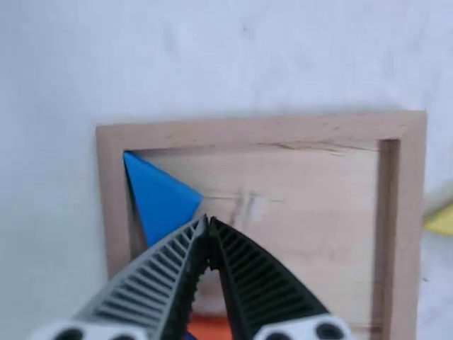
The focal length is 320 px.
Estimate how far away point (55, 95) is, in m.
0.124
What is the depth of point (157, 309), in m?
0.083
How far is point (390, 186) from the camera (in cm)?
12.0
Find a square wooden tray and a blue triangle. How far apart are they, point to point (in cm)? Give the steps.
Square wooden tray: at (324, 189), depth ≈ 12.2 cm
Blue triangle: at (167, 203), depth ≈ 11.8 cm
Difference across the image ≈ 6.0 cm
Depth difference = 12.2 − 11.8 = 0.4 cm
Total distance = √(difference across the image² + depth difference²) = √(6.0² + 0.4²) = 6.0 cm
